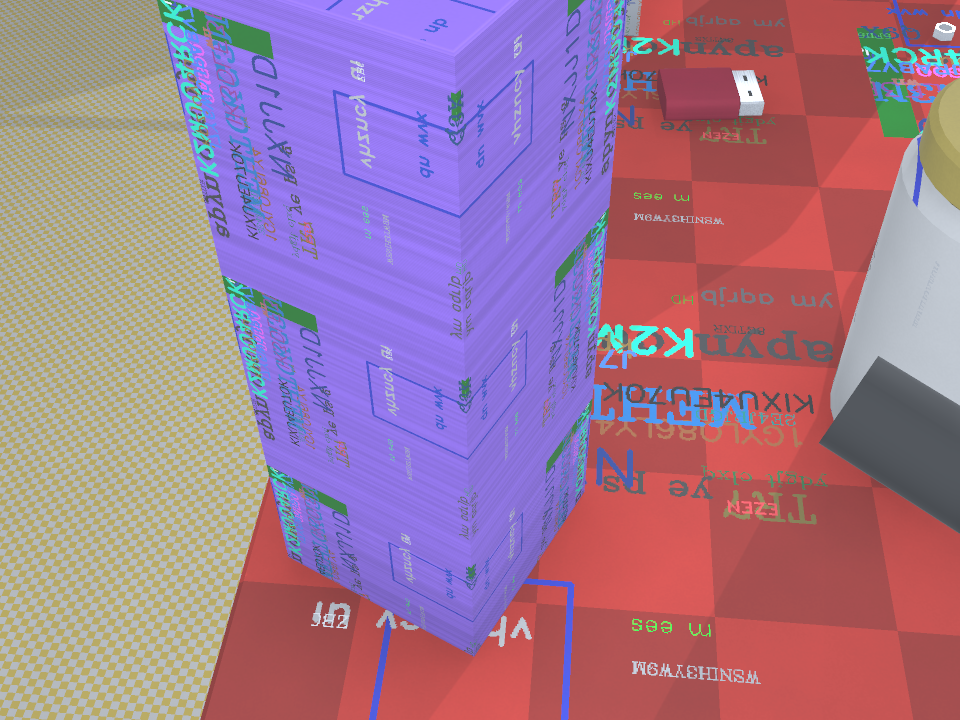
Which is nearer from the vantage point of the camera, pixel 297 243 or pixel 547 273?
pixel 297 243

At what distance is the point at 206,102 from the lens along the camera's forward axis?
0.793 feet

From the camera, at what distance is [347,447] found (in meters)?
0.30

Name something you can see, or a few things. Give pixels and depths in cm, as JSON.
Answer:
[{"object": "plug", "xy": [708, 93], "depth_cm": 53.5}]

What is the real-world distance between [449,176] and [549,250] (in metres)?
0.06

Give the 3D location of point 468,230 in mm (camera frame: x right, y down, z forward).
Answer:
(-2, -26, 228)

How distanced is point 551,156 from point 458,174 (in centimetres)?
4.3

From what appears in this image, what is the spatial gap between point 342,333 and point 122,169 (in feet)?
5.41

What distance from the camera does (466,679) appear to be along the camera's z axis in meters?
0.34

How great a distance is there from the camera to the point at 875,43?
1.922 feet

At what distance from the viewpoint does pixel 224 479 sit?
1370 millimetres

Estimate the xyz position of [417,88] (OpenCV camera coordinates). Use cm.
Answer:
(-1.1, -4.9, 20.7)

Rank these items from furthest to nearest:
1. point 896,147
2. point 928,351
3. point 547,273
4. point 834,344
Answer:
point 896,147
point 834,344
point 928,351
point 547,273

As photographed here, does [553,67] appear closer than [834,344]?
Yes

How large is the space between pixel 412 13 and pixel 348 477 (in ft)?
0.48

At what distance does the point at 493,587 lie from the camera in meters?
0.34

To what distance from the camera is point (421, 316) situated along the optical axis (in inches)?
9.84

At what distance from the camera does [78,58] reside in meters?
2.03
